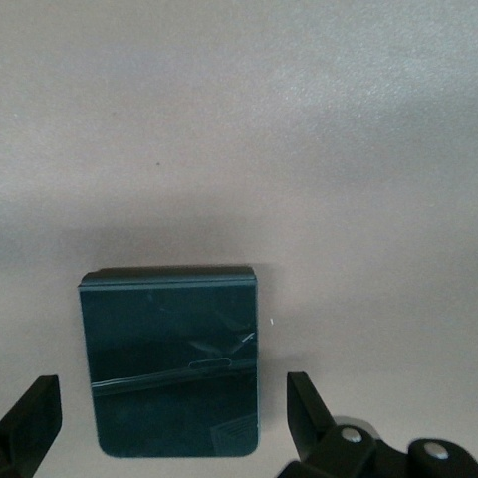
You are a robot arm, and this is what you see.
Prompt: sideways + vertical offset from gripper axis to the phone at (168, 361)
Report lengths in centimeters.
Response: left 0.2cm and up 1.1cm

